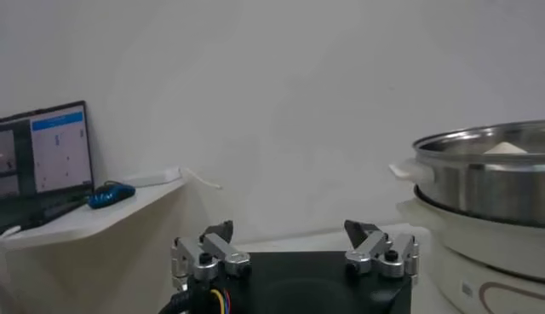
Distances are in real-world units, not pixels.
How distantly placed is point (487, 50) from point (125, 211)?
0.813m

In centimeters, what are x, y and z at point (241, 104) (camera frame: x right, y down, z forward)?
(-8.4, -13.6, 69.4)

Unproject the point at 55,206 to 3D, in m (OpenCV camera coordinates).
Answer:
(-0.463, 0.099, 0.583)

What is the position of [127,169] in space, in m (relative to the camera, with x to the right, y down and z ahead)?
(-0.400, 0.026, 0.752)

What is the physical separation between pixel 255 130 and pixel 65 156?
519 millimetres

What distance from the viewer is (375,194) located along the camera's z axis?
2.279 ft

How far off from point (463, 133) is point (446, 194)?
20.6 cm

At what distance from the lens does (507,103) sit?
24.61 inches

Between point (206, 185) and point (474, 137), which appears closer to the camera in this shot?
point (474, 137)

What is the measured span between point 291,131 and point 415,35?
0.352 metres

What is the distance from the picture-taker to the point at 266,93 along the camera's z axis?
2.241 ft

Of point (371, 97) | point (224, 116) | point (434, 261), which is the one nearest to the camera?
point (434, 261)

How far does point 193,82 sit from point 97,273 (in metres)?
0.635

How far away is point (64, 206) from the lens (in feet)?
1.885

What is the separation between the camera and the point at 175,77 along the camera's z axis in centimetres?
70.1

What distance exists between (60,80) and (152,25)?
299mm

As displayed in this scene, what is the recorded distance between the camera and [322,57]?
65.5cm

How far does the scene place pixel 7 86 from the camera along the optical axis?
0.759m

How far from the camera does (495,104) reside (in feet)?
2.060

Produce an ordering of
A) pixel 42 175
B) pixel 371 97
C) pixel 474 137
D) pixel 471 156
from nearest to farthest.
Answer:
pixel 471 156, pixel 474 137, pixel 371 97, pixel 42 175

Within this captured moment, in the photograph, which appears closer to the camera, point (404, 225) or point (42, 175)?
point (404, 225)

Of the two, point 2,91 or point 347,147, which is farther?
point 2,91

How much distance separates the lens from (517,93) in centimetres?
61.9
